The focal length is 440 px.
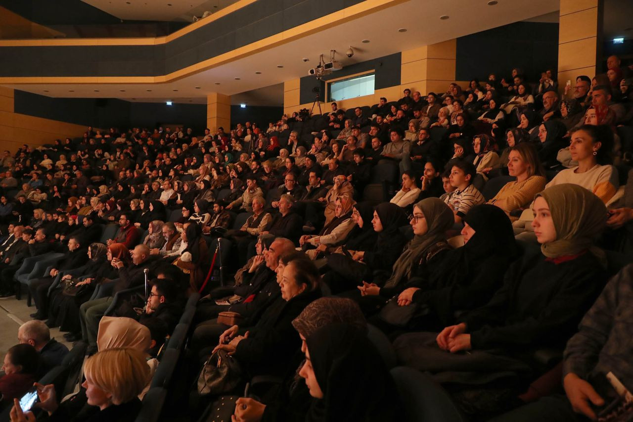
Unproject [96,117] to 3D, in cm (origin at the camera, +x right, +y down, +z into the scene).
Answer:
(-777, -328, 1561)

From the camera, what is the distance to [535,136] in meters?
4.55

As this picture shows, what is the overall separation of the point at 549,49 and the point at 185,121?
1269cm

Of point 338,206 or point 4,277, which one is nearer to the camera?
point 338,206

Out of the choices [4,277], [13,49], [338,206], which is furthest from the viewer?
[13,49]

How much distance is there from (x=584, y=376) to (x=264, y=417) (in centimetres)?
93

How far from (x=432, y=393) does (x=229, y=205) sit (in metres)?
5.59

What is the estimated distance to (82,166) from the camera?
1191 cm

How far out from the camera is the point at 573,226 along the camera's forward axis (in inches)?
59.1

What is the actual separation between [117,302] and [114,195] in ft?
21.6

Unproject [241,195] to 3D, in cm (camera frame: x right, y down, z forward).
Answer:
(-116, -24, 679)

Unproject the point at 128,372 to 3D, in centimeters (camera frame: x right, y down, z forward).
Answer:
(-65, 56, 153)

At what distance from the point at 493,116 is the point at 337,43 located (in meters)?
4.00

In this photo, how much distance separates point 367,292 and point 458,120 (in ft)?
13.5

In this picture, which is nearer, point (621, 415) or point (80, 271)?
point (621, 415)

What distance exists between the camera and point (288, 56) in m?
9.85

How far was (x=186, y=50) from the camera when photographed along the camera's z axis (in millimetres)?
11156

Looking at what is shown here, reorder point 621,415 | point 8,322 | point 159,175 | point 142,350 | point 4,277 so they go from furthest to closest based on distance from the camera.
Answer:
point 159,175
point 4,277
point 8,322
point 142,350
point 621,415

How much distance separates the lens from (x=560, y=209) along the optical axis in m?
1.51

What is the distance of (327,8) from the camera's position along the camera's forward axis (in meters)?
7.81

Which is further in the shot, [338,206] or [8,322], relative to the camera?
[8,322]

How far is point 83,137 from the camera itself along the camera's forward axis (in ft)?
48.1

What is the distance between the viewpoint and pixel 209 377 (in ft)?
6.00
